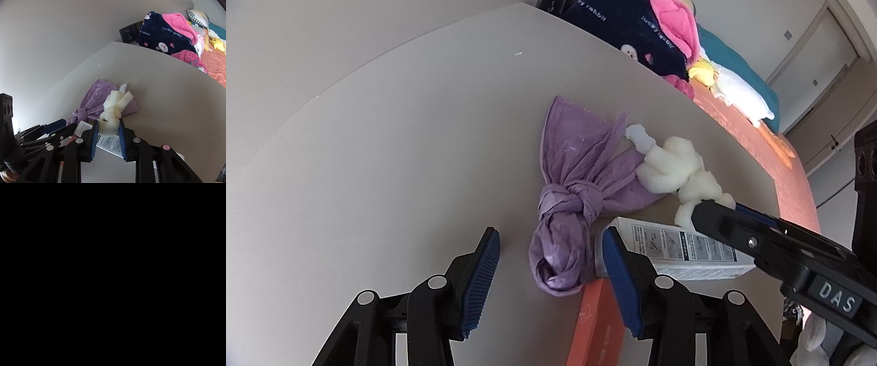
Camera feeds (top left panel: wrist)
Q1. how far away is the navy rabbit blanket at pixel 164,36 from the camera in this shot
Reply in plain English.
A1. The photo places the navy rabbit blanket at pixel 164,36 at a depth of 11.7 inches.

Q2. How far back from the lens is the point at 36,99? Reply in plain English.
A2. The photo places the point at 36,99 at a depth of 11.0 inches.

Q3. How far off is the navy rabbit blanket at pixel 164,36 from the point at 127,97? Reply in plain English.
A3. As the crow flies, the point at 127,97 to the navy rabbit blanket at pixel 164,36 is 13.0 inches.

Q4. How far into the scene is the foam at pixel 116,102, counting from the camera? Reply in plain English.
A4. From the look of it, the foam at pixel 116,102 is 5.1 inches from the camera.

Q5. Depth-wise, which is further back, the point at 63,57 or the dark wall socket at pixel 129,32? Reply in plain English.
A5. Depth comparison of the point at 63,57 and the dark wall socket at pixel 129,32: the farther is the dark wall socket at pixel 129,32.

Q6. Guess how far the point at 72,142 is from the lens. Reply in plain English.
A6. From the viewpoint of this photo, the point at 72,142 is 2.7 inches away.

